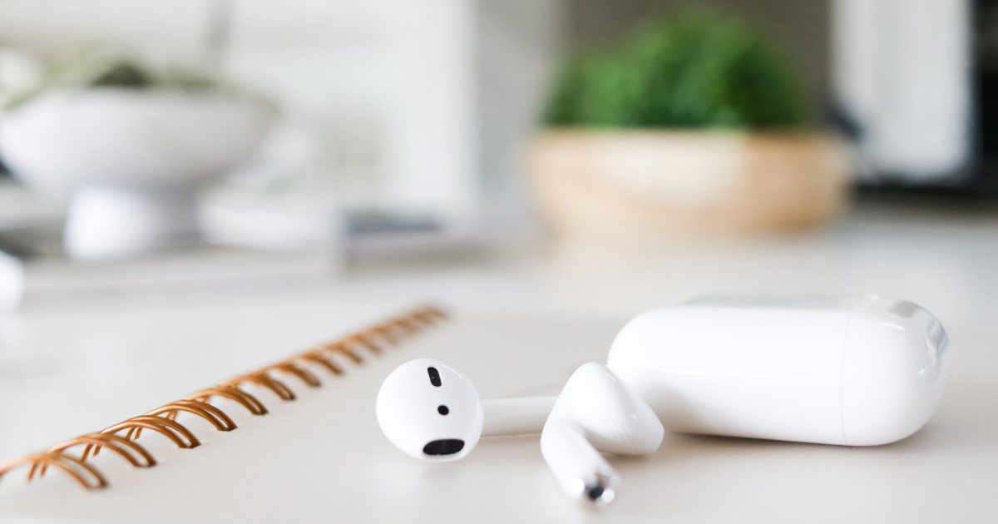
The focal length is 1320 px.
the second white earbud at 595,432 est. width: 0.017 metres
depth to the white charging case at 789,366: 0.205 metres
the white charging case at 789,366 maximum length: 0.053 metres
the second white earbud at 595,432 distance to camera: 0.200 metres
